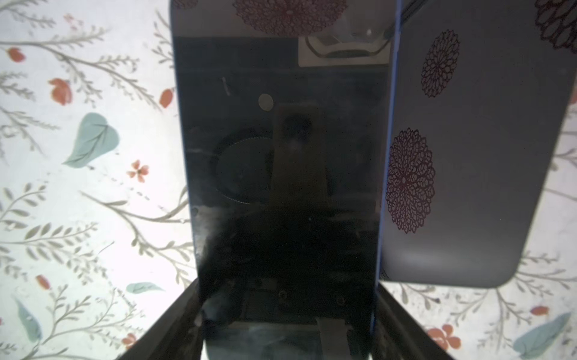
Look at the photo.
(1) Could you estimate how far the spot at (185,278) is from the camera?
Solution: Approximately 11.4 cm.
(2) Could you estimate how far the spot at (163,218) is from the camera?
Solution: Approximately 10.8 cm.
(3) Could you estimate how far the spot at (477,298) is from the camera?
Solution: Approximately 10.6 cm.
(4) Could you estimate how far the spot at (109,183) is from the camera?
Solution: Approximately 10.6 cm.
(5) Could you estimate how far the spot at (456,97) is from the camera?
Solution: Approximately 8.3 cm.
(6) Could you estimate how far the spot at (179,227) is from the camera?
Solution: Approximately 10.9 cm.
